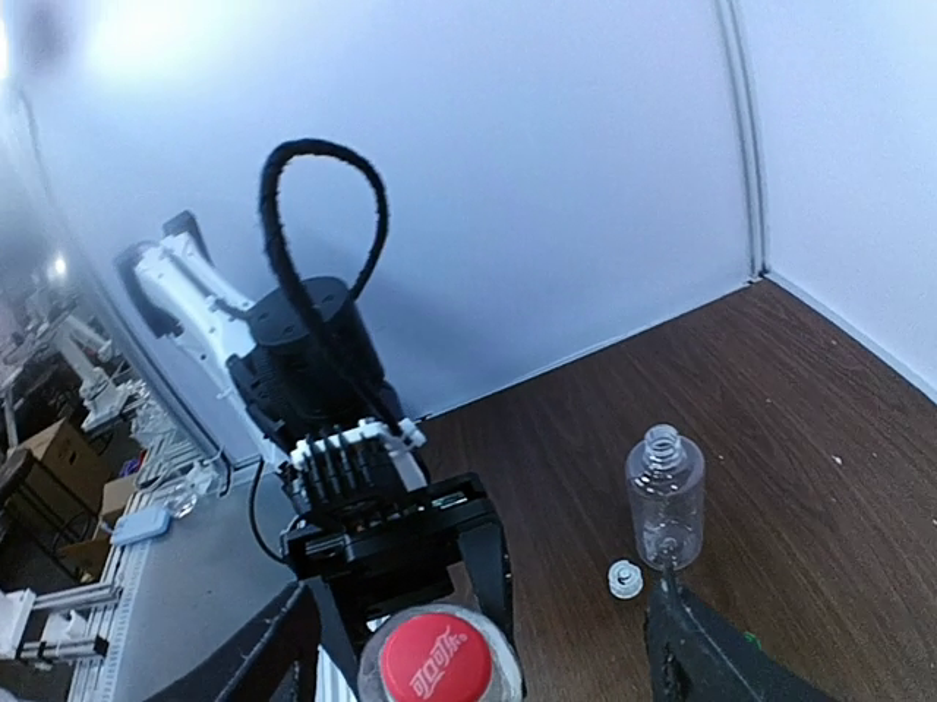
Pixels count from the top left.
> Sweeping your eyes left to right across the picture, which one do you see second, the bottle near (x=665, y=467) or the red cap near (x=437, y=657)?
[1] the red cap
[2] the bottle
2
> When the wrist drifts right in the image from above the white cap near (x=625, y=581), is it going toward or away from the red cap near (x=437, y=657)?
[1] toward
[2] away from
2
> Suppose the wrist-camera picture is spun 180 degrees. Of the white cap near (x=625, y=581) or the bottle near (x=665, y=467), which ends up closer to the image's bottom?
[1] the bottle
[2] the white cap
1
